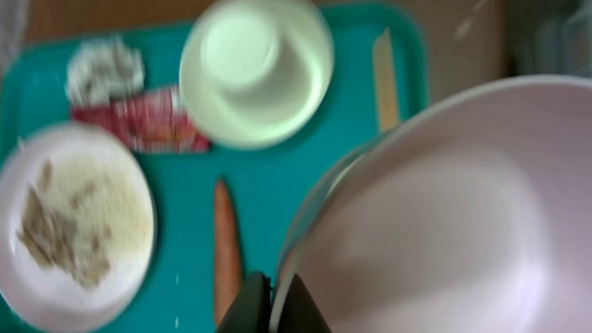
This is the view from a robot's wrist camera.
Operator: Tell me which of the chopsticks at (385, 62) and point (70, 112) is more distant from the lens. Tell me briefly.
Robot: The farther one is point (70, 112).
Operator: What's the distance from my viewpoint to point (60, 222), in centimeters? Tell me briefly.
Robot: Roughly 34.0 cm.
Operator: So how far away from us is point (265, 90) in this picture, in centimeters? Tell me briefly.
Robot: 25.1 cm from the camera.
